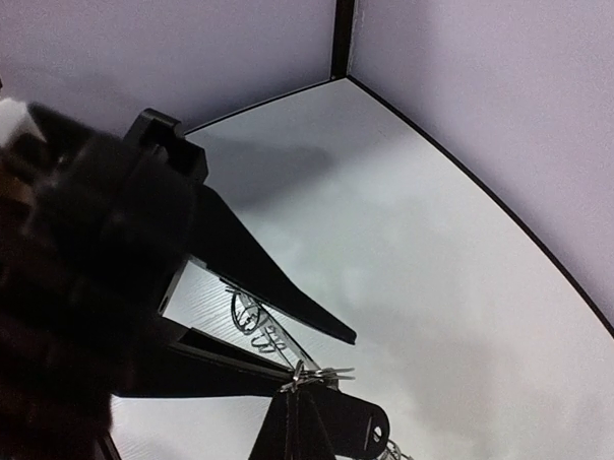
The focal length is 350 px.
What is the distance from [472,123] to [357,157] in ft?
0.749

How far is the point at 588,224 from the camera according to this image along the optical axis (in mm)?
440

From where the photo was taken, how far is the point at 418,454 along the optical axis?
341 millimetres

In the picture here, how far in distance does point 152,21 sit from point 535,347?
31.64 inches

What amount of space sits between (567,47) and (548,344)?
1.418ft

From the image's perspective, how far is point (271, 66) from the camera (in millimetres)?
712

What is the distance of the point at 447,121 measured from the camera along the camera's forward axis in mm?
623

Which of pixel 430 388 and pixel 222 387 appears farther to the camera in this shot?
pixel 430 388

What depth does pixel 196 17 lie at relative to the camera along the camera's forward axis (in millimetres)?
533

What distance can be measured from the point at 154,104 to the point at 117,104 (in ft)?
0.249

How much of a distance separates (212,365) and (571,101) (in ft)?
1.829

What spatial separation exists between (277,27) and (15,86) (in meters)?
0.522

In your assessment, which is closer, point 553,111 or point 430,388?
point 430,388

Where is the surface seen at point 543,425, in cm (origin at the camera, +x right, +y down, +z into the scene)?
(32.6, 26.7, 34.9)

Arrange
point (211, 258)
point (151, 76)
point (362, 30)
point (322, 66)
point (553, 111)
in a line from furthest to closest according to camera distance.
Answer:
point (322, 66), point (362, 30), point (151, 76), point (553, 111), point (211, 258)

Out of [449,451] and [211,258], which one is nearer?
[211,258]

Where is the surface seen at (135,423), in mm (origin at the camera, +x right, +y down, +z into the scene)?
(-207, 238, 344)

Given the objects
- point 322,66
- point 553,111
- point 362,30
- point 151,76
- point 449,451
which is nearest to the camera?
point 449,451

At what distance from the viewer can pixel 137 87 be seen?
0.557 meters

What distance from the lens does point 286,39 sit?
682 millimetres

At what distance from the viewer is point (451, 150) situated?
0.646 metres

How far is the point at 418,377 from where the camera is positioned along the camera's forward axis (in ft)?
1.301

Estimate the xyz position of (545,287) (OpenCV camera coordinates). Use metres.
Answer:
(0.387, 0.094, 0.470)
